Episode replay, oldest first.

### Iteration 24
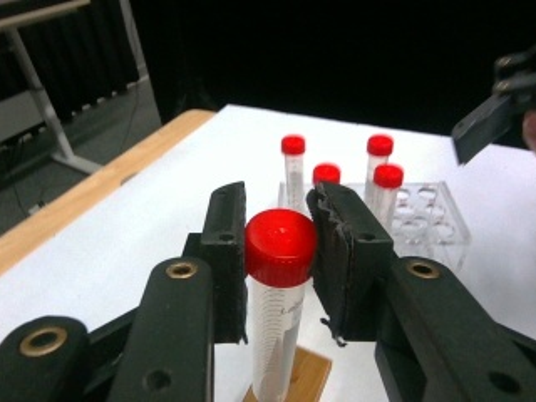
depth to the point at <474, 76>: 97 centimetres
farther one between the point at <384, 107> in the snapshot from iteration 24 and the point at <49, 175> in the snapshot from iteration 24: The point at <49, 175> in the snapshot from iteration 24

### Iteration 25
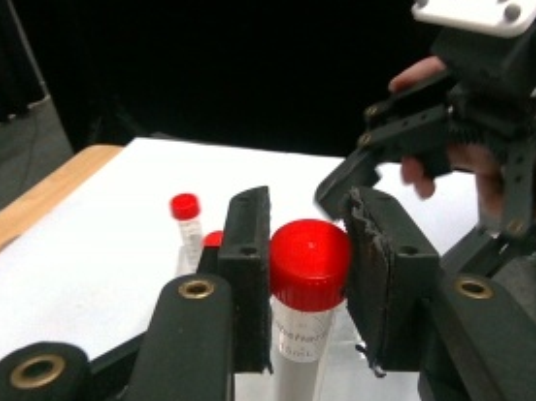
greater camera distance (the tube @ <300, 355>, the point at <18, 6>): The point at <18, 6>

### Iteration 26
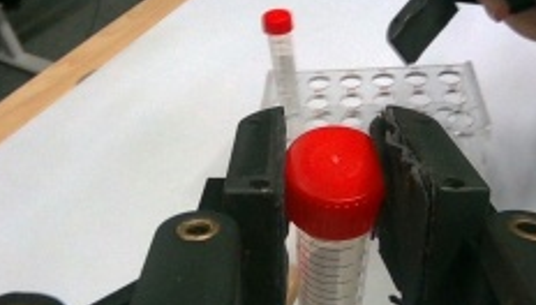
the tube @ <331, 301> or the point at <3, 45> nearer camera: The tube @ <331, 301>
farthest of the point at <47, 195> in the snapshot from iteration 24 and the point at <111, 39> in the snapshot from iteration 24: The point at <111, 39> in the snapshot from iteration 24

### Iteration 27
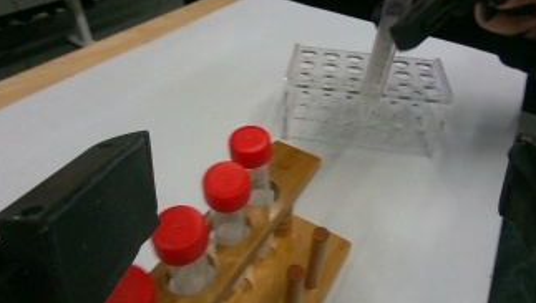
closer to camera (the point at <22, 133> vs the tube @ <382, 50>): The tube @ <382, 50>
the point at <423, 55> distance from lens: 52 centimetres
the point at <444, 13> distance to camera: 22 centimetres
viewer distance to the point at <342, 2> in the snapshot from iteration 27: 119 centimetres
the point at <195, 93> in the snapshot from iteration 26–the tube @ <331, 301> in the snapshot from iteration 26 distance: 43 centimetres
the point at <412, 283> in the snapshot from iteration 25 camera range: 7 centimetres
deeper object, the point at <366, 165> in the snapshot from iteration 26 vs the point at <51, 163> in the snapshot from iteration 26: The point at <51, 163> in the snapshot from iteration 26
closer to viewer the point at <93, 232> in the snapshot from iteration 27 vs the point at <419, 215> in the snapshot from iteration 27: The point at <93, 232> in the snapshot from iteration 27
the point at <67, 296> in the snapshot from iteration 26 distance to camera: 36 centimetres
